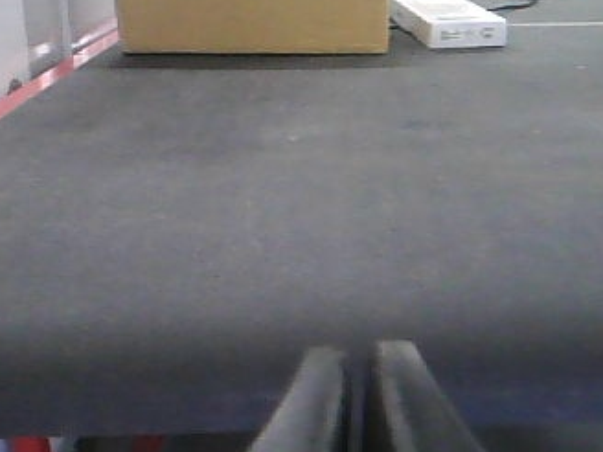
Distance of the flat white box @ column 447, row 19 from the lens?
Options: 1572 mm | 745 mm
1572 mm
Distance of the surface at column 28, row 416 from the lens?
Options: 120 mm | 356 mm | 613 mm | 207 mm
613 mm
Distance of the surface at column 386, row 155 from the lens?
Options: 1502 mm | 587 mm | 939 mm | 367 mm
939 mm
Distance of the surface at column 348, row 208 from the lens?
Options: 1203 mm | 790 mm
790 mm
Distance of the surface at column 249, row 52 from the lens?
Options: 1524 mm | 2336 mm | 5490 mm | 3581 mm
1524 mm
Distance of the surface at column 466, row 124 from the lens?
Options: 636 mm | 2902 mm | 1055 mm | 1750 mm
1055 mm
